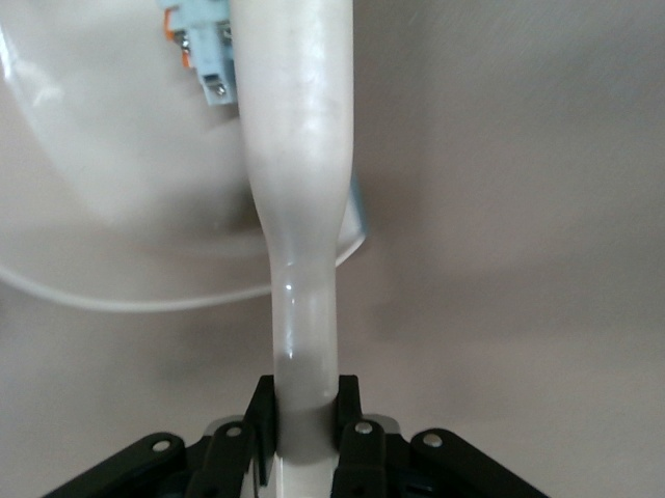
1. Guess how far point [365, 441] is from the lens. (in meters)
0.110 m
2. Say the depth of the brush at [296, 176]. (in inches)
5.8 in
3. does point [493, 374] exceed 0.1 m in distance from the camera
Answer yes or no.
Yes
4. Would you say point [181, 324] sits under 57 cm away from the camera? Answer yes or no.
Yes
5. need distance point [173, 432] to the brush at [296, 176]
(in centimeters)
22.8 cm
